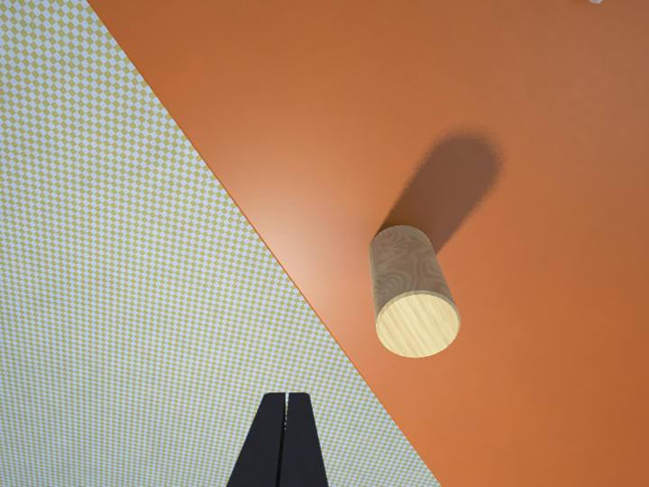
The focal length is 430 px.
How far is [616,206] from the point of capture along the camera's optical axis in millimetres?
231

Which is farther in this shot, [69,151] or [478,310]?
[69,151]

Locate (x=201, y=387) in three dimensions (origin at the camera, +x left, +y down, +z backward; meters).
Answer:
(0.409, 0.478, -1.427)

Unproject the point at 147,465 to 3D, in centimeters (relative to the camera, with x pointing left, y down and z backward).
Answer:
(66.9, 84.0, -162.3)

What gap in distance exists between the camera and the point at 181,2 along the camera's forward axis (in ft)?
0.638

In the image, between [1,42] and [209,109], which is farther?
[1,42]

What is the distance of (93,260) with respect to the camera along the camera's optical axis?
1.217 m

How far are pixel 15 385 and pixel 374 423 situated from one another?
122.5 centimetres

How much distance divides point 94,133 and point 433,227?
41.55 inches

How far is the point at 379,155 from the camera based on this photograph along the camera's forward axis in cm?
22.3

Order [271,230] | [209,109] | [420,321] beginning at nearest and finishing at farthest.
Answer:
[420,321], [209,109], [271,230]

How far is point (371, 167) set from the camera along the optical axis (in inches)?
8.90

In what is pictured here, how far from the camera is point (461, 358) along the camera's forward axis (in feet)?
0.927

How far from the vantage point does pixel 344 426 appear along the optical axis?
1.486 metres

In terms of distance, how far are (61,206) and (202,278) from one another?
41.2 cm

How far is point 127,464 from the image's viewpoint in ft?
5.330

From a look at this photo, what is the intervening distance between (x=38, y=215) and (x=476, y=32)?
1280mm

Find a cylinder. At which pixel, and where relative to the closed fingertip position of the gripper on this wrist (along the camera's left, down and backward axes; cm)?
(410,294), offset (-4.5, -1.5, -8.1)
